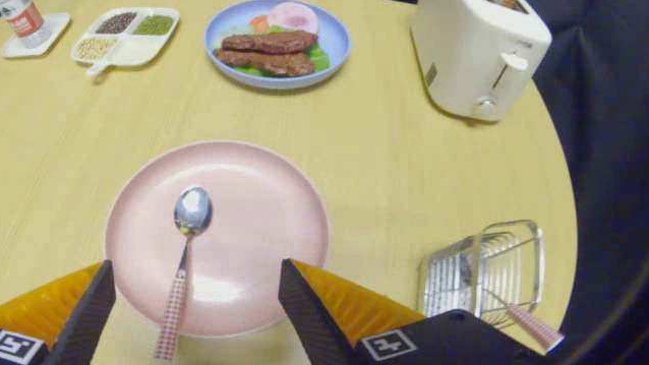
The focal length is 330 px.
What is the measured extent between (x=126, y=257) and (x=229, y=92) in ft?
0.828

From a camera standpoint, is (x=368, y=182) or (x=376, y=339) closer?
(x=376, y=339)

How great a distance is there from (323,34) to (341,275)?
375 mm

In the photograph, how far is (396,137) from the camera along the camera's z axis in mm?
383

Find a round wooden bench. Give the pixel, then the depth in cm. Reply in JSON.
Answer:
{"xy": [3, 162], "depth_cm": 25.0}

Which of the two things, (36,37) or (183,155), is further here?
(36,37)

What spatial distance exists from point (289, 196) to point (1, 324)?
26.5cm

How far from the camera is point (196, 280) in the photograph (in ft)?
0.847

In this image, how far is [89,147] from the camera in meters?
0.292

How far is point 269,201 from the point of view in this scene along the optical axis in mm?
306

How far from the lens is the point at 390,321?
0.104 meters

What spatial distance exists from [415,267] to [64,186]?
0.372m

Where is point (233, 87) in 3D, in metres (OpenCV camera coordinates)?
(-0.110, -0.134, 0.378)

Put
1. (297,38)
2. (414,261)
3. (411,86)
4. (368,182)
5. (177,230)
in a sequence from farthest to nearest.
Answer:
1. (411,86)
2. (297,38)
3. (368,182)
4. (414,261)
5. (177,230)

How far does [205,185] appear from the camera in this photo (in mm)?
299

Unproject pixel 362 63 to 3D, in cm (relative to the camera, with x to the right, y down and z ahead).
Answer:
(6.4, -18.9, 44.5)

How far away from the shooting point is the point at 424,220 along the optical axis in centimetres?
33.3

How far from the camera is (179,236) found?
27.1 cm
